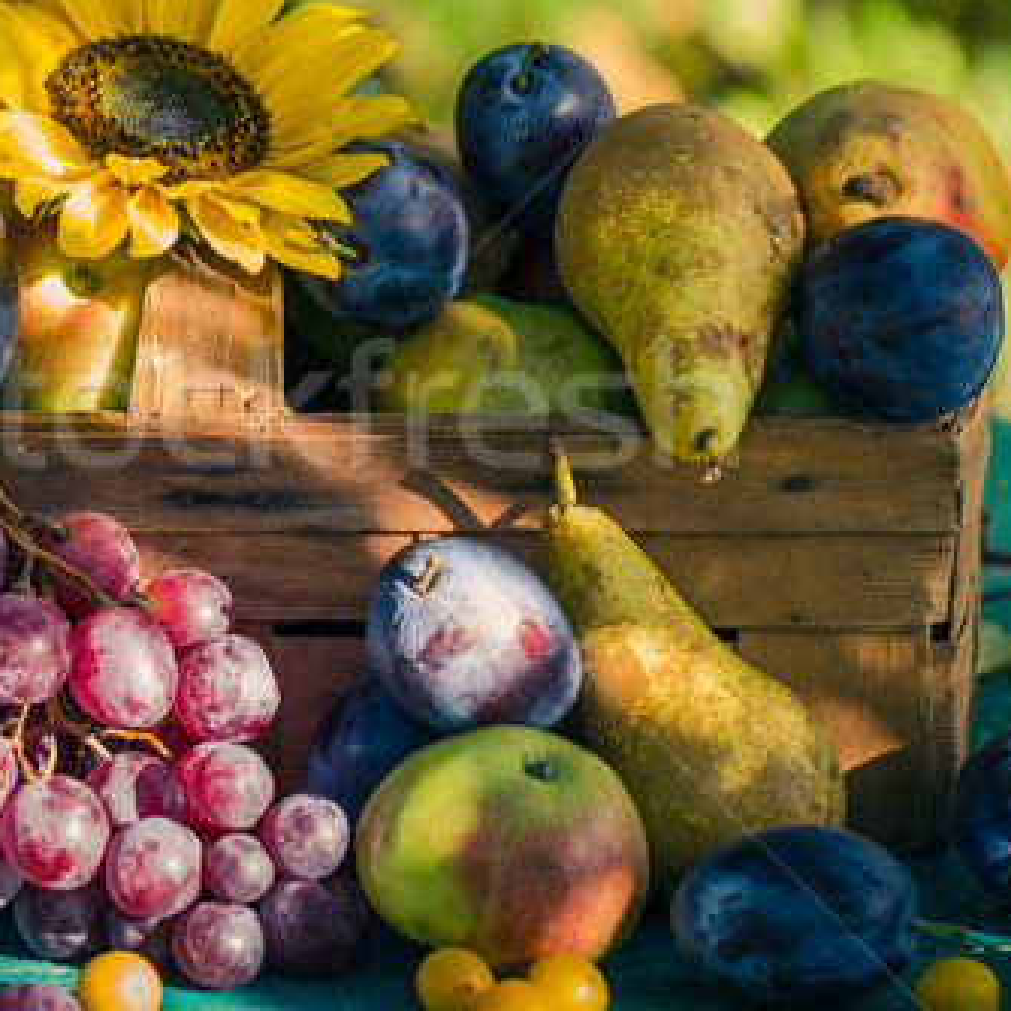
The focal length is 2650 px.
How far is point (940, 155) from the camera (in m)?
0.678
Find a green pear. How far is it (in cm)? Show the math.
Pixel: (680, 701)
Edge pixels: (556, 457), (765, 825)
Apparent span = sqrt((765 - 556)^2 + (825 - 457)^2) = 423 px
Physical span ≈ 9.7 cm
Distance from the camera = focal length * physical span / apparent span = 2650 * 9.7 / 423 = 60.8 cm
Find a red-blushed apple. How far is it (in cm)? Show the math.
Pixel: (505, 846)
Edge pixels: (357, 825), (644, 867)
Apparent span = sqrt((644 - 357)^2 + (867 - 825)^2) = 290 px
Physical span ≈ 6.2 cm
Distance from the camera = focal length * physical span / apparent span = 2650 * 6.2 / 290 = 56.7 cm
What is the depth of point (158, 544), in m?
0.642
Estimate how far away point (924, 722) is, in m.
0.635
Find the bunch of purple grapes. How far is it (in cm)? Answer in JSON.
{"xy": [13, 728], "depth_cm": 59.5}
